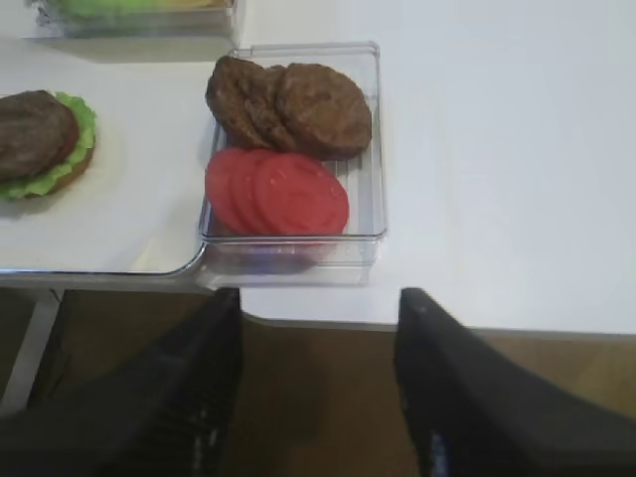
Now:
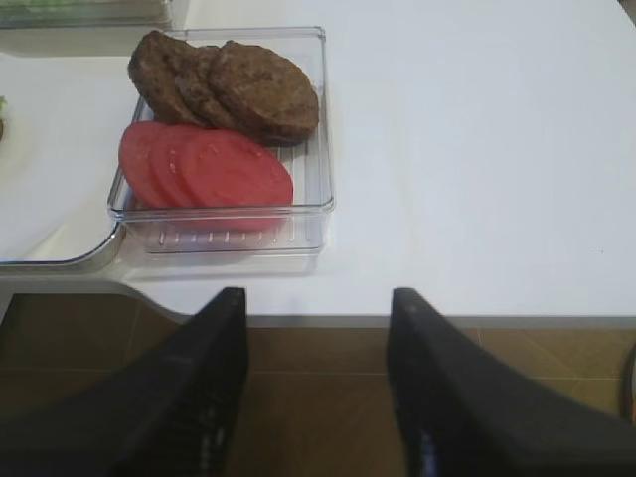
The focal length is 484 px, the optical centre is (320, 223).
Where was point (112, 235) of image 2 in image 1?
[199, 253]
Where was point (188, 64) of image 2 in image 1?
[257, 90]
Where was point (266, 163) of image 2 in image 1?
[325, 182]
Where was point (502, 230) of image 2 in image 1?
[536, 247]
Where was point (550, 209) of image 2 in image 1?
[582, 228]
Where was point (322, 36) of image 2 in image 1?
[376, 52]
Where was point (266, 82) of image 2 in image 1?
[325, 103]
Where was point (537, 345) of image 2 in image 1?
hidden
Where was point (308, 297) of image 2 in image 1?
[362, 306]
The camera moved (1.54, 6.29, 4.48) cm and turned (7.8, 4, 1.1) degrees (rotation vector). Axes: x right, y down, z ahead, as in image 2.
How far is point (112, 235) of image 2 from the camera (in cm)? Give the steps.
In image 1: (199, 253)
Lens distortion: small
Without the rotation = (199, 253) rotated by (-7.8, -4, -1.1) degrees = (161, 324)
Shift in y = 324 − 235 = 89 px
Pixels from centre = 324 − 223 = 101 px
Depth = (focal length × move down − pixels from centre × move ahead) / shift = (484 × 6.29 − 101 × 4.48) / 89 = (3044.36 − 452.48) / 89 = 2591.88 / 89 = 29.1 cm
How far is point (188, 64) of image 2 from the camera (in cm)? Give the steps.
In image 1: (257, 90)
Lens distortion: small
Without the rotation = (257, 90) rotated by (-7.8, -4, -1.1) degrees = (223, 159)
Shift in y = 159 − 64 = 95 px
Pixels from centre = 159 − 223 = -64 px
Depth = (focal length × move down − pixels from centre × move ahead) / shift = (484 × 6.29 − (-64) × 4.48) / 95 = (3044.36 − (-286.72)) / 95 = 3331.08 / 95 = 35.1 cm
